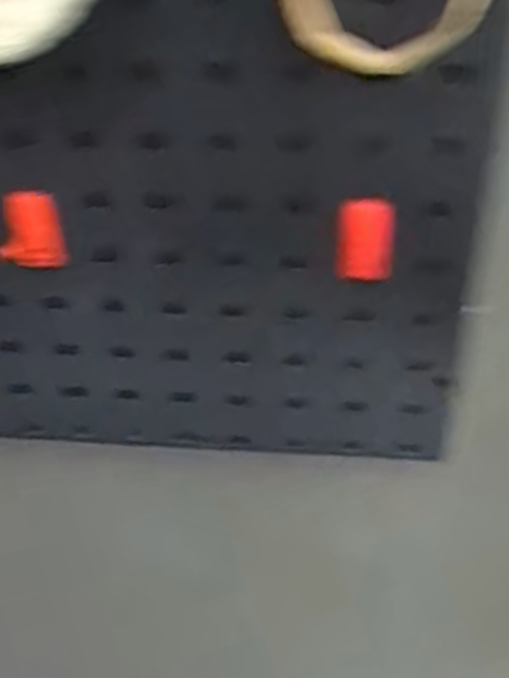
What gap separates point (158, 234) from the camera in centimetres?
52.6

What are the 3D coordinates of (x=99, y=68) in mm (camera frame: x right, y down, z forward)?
(-78, -136, 445)

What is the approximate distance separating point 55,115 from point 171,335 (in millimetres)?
164

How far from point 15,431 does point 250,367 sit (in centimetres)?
18.8

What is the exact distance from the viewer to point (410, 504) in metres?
0.679

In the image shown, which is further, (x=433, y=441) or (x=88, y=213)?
(x=433, y=441)

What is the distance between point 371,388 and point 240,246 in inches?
5.35

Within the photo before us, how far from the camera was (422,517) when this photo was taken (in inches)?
27.06

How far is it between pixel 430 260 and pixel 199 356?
163mm

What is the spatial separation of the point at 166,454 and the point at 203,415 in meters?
0.065

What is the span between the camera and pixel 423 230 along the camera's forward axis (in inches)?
19.84

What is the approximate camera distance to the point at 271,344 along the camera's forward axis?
0.572m

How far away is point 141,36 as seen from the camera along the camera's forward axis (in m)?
0.427

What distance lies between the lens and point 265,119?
47.0 cm

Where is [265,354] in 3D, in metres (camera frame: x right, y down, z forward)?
(0.007, 0.010, 0.578)

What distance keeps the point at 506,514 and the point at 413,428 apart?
0.138 meters

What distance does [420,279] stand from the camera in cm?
53.0

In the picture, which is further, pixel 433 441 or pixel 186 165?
pixel 433 441

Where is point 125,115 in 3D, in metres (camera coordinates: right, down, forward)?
(-0.068, -0.117, 0.468)

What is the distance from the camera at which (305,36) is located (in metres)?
0.415
